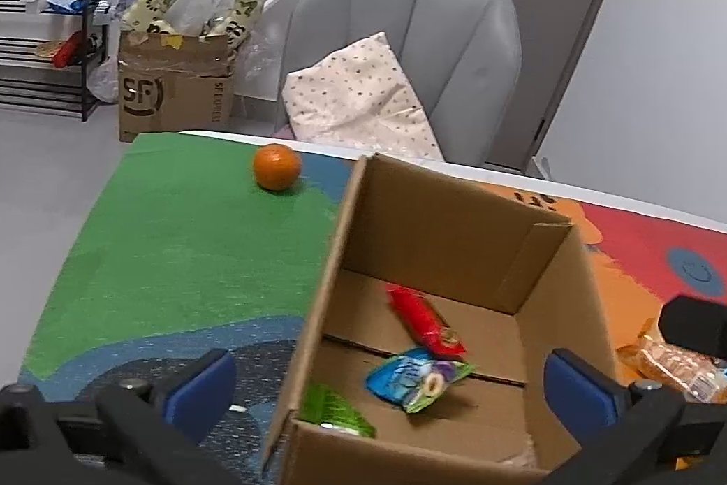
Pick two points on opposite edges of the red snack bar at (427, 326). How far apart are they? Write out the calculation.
True size ≈ 6.7 cm
Edges: (390, 283), (454, 358)
Apparent size = √((454 - 390)² + (358 - 283)²) = 99 px
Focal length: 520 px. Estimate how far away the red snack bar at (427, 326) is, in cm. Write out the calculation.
Distance from the camera = focal length × true size / apparent size = 520 × 6.7 / 99 = 35.2 cm
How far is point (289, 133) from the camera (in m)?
0.972
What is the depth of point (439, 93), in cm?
106.7
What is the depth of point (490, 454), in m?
0.288
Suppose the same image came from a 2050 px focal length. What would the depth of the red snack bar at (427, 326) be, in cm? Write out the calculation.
Distance from the camera = focal length × true size / apparent size = 2050 × 6.7 / 99 = 138.7 cm
